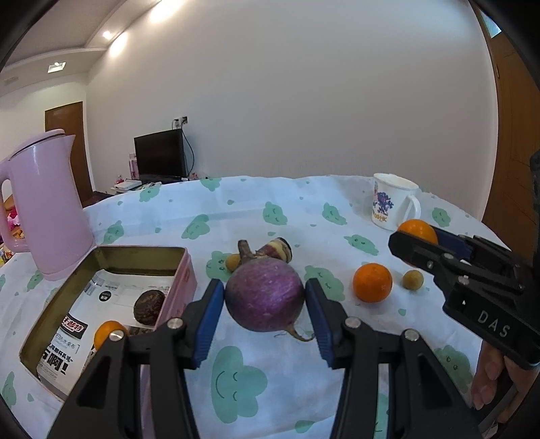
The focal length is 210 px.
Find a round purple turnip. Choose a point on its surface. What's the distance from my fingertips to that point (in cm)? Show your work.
Where the fingertips would meet: pixel (264, 285), depth ≈ 13.1 cm
Round purple turnip: pixel (265, 290), depth ≈ 10.3 cm
Forward = object depth − fingertip depth = 10.3 − 13.1 = -2.8 cm
Right of the fingertips ≈ 0.1 cm
Down from the fingertips ≈ -0.4 cm
Distance = √(forward² + right² + down²) = √((-2.8)² + 0.1² + (-0.4)²) = 2.8 cm
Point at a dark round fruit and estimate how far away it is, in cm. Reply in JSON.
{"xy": [147, 308], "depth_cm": 16.0}
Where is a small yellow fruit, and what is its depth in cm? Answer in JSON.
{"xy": [413, 279], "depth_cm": 20.3}
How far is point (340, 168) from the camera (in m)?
1.23
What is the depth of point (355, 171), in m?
1.19
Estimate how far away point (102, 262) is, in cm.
22.0
